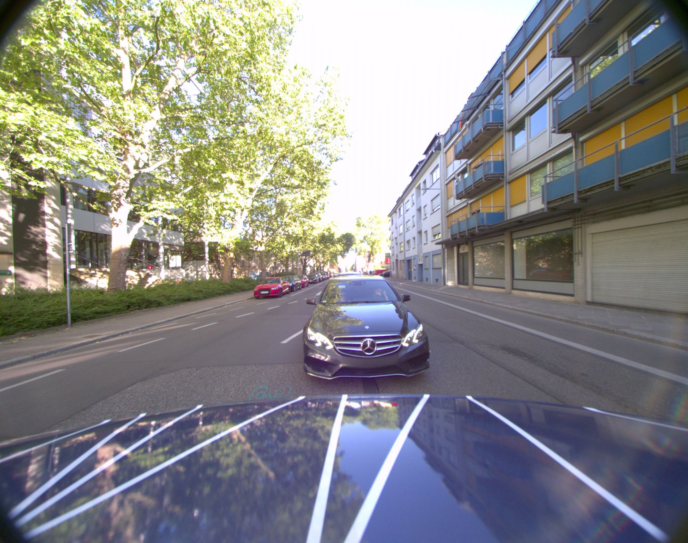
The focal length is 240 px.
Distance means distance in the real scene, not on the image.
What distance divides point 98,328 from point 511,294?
17.6 meters

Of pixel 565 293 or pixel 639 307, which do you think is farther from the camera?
pixel 565 293

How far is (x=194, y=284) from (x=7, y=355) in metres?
10.6

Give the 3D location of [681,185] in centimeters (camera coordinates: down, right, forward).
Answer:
(-223, 843, 606)

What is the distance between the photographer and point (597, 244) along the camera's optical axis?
27.7 feet

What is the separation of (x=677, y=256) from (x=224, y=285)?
21.3 meters

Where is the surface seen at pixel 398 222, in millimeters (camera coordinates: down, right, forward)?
(-8869, 9022, 41326)

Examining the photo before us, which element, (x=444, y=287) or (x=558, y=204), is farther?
(x=444, y=287)

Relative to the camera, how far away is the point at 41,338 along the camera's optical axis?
22.3 ft

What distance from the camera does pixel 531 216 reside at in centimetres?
1013

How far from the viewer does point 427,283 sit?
26.0 metres

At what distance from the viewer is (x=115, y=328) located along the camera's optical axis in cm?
797

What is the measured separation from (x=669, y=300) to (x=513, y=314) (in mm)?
3669

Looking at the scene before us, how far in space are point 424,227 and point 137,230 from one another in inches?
967

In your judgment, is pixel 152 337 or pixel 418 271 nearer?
pixel 152 337

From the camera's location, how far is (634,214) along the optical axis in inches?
290

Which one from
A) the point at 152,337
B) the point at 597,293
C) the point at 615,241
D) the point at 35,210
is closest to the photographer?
the point at 152,337

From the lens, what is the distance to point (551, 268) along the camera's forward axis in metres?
16.8

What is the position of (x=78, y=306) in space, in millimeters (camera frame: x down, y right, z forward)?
(1106, -9171, 8308)

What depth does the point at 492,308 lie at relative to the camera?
10566mm

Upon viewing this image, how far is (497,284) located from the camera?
14.3m

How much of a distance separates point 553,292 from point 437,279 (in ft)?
44.2

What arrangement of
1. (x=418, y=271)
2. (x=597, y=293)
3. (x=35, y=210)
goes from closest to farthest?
(x=597, y=293), (x=35, y=210), (x=418, y=271)
